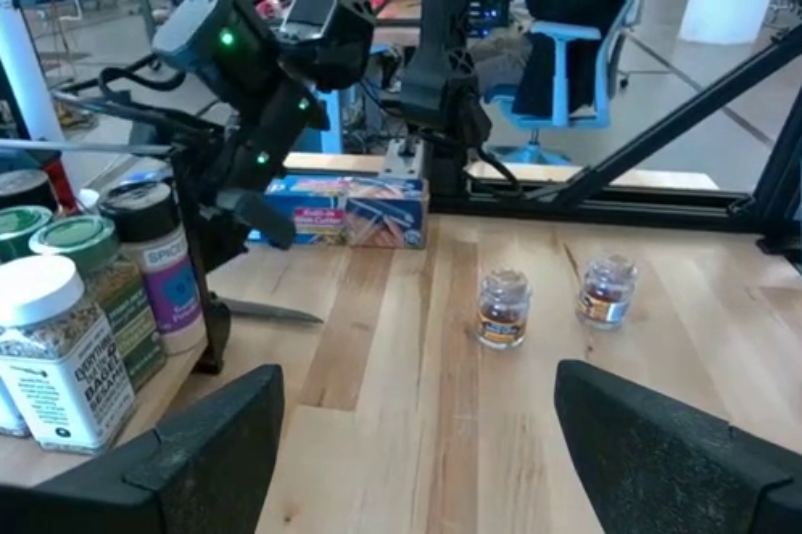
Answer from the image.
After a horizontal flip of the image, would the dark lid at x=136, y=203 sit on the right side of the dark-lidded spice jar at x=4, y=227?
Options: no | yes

no

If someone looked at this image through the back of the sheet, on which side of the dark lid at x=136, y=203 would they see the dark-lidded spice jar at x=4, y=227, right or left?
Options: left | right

right

